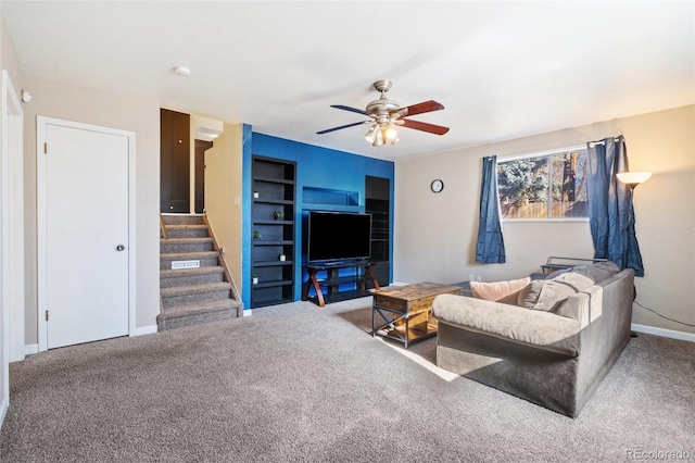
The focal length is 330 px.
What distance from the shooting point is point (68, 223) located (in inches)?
124

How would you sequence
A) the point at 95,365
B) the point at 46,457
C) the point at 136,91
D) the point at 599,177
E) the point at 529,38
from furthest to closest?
the point at 599,177, the point at 136,91, the point at 95,365, the point at 529,38, the point at 46,457

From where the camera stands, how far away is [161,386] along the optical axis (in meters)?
2.40

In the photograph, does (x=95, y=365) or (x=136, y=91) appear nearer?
(x=95, y=365)

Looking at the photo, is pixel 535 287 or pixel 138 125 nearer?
pixel 535 287

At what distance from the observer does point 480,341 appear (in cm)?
242

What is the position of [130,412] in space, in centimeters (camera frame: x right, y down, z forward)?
(-135, 113, 206)

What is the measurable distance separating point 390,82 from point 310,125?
167 cm

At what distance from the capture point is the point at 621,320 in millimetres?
2963

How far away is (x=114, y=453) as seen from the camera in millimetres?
1686

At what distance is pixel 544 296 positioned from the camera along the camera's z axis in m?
2.23

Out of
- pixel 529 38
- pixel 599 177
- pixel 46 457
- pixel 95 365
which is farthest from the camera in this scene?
pixel 599 177

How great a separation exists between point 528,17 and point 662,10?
0.76 meters

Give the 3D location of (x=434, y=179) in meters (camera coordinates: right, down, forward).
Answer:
(1.57, -0.92, 5.93)

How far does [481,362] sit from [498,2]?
7.72 ft

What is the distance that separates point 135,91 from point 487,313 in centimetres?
380

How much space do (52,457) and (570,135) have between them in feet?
18.6

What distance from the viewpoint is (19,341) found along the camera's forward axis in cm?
283

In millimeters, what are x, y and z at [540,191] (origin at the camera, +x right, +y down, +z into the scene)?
(2743, -564, 4703)

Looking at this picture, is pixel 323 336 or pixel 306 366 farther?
pixel 323 336

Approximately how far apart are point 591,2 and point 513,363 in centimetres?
228

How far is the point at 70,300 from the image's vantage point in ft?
10.4

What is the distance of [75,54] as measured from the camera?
261cm
